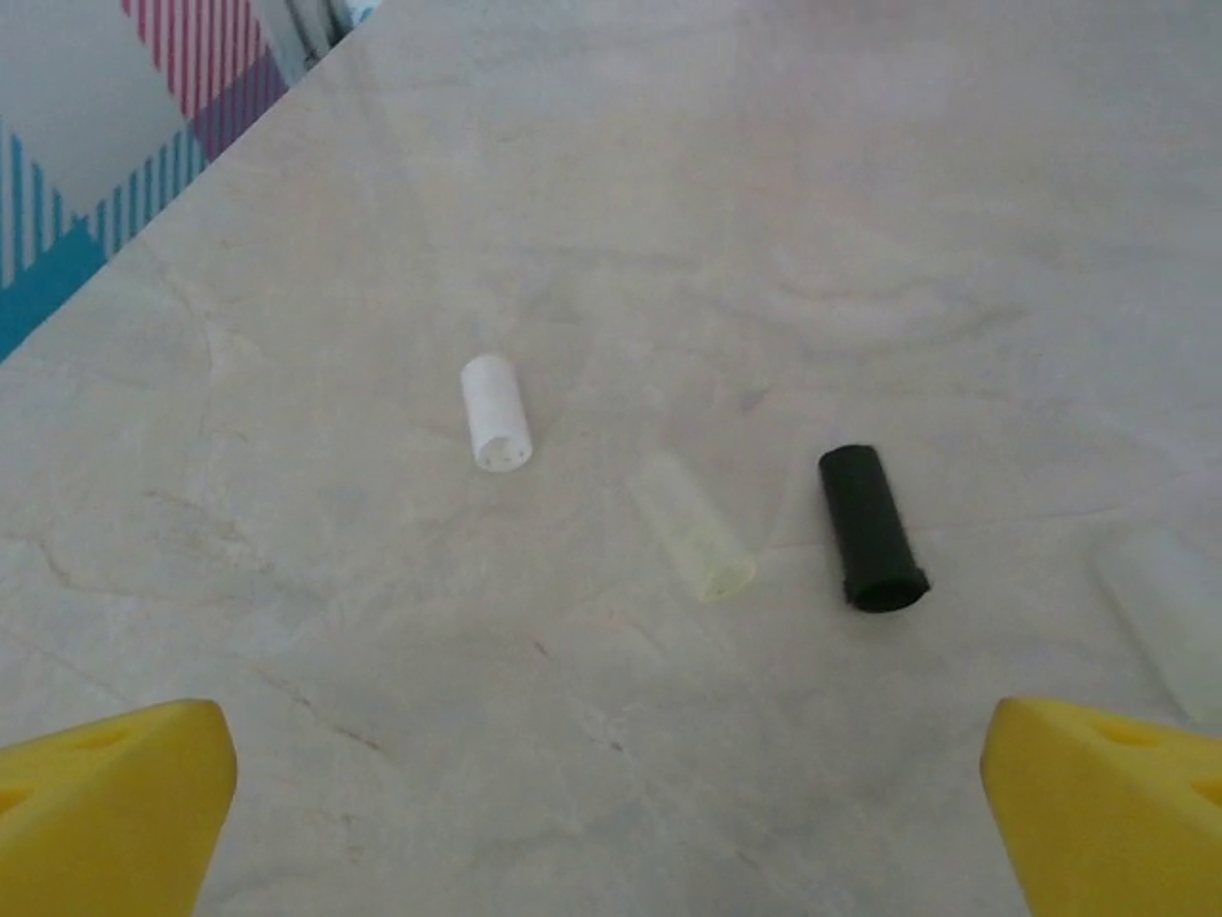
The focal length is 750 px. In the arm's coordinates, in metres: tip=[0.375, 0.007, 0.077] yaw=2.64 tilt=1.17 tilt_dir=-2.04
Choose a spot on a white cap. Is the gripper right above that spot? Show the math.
White cap: at (495, 411)
Spot straight below the gripper: (635, 865)
Gap right in the picture ~ -0.032 m
Gap up in the picture ~ 0.107 m
Picture right, in the arm's axes = (cos(yaw), sin(yaw)) = (cos(2.64), sin(2.64)) = (-0.877, 0.481)
Picture up, in the arm's axes = (-sin(yaw), cos(yaw)) = (-0.481, -0.877)
Move = gap right * picture right + gap up * picture up = -0.032 * (-0.877, 0.481) + 0.107 * (-0.481, -0.877) = (-0.023, -0.109) m
Goal = tip + move = (0.375, 0.007) + (-0.023, -0.109) = (0.352, -0.102) m
Length of the move = sqrt((-0.023)**2 + (-0.109)**2) = 0.111 m
Lined up (within 0.02 m)? 0.111 >= 0.02, so no
